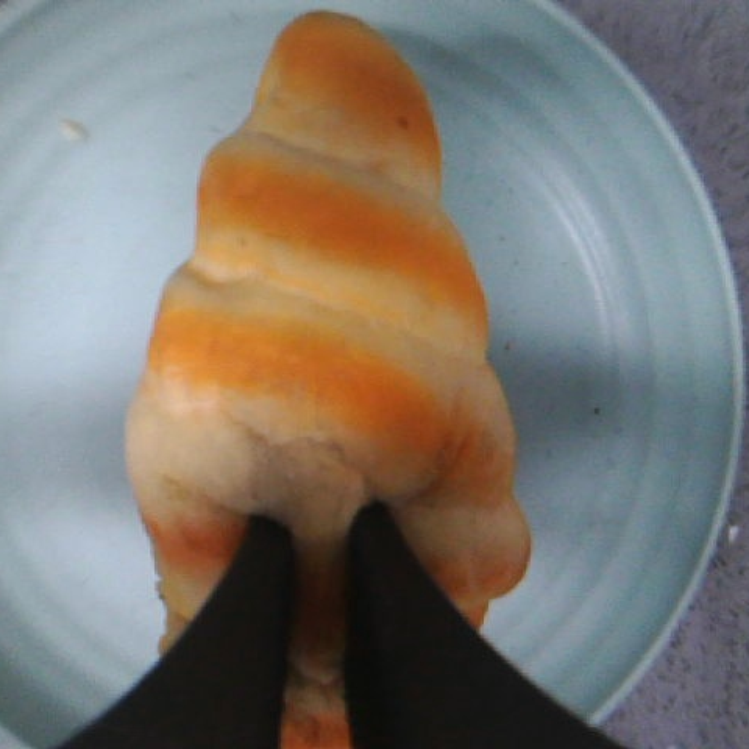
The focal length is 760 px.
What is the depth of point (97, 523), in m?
0.181
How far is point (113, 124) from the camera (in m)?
0.175
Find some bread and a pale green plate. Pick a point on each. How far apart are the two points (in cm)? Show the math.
Bread: at (322, 381), depth ≈ 11.0 cm
Pale green plate: at (10, 242), depth ≈ 17.2 cm
Gap in the image plane ≈ 7.6 cm
Depth gap = 17.2 - 11.0 = 6.2 cm
Straight-line distance = sqrt(gap in the image plane^2 + depth gap^2) = sqrt(7.6^2 + 6.2^2) = 9.8 cm
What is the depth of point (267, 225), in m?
0.118
